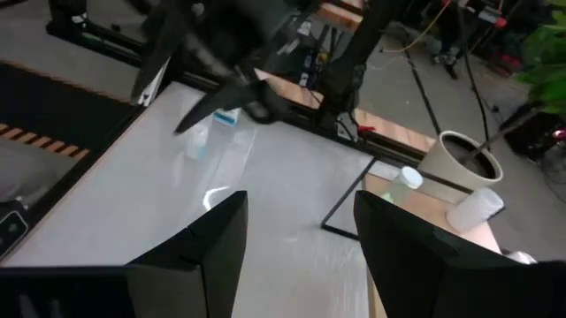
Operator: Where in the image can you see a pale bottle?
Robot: 404,185
